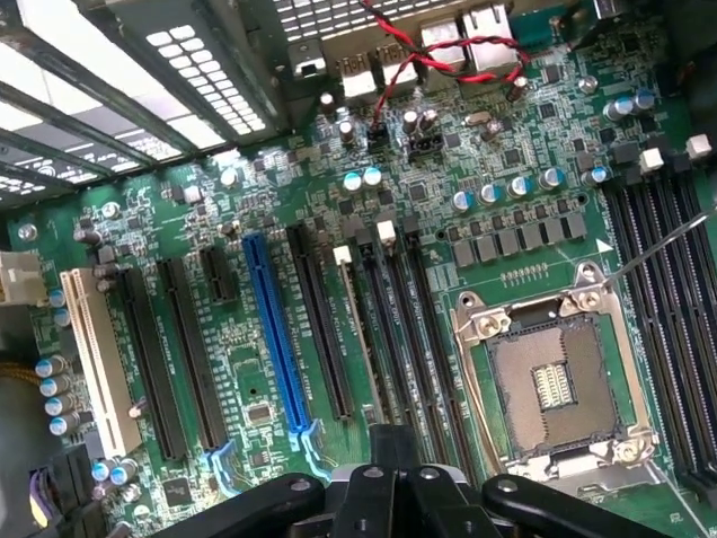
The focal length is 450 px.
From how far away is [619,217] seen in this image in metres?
0.197

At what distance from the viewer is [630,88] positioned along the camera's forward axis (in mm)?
203

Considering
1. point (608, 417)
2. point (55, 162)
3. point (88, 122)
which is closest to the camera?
point (88, 122)

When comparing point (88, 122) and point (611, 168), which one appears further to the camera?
point (611, 168)

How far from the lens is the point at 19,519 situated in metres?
0.186

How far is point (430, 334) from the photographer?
0.666 feet

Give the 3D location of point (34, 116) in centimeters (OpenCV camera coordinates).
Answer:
(-10.2, -4.8, 13.9)

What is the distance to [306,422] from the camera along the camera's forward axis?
0.197 meters

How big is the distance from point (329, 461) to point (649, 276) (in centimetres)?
17.0

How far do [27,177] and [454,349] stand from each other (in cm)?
19.7

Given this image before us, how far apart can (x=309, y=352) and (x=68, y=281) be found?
111 millimetres

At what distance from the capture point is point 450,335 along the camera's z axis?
0.204 metres

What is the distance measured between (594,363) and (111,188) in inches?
9.44

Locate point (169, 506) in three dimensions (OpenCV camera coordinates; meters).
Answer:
(-0.090, 0.113, 0.207)

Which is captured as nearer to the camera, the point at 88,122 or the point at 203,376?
the point at 88,122

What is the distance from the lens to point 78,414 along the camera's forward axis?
20.9cm

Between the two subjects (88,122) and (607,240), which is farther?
(607,240)

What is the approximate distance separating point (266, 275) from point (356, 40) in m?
0.105

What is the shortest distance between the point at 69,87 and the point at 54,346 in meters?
0.136

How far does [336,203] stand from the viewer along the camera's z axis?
0.679 ft

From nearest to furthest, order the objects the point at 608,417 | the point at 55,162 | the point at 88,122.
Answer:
the point at 88,122, the point at 55,162, the point at 608,417

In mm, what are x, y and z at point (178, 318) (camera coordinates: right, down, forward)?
(-82, 23, 200)

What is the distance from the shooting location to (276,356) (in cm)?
19.7
